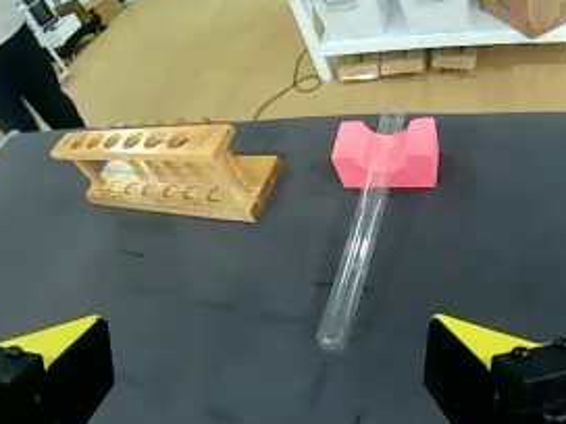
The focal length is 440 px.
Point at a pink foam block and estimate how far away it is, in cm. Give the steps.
Position in the image: (408, 152)
Edges: (331, 153), (438, 153)
Size in pixels = 438 − 331 = 107 px
Real size ≈ 8.3 cm
Depth = focal length × real size / size in pixels = 440 × 8.3 / 107 = 34.1 cm
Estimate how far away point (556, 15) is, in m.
1.254
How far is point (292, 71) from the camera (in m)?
2.005
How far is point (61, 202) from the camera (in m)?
0.526
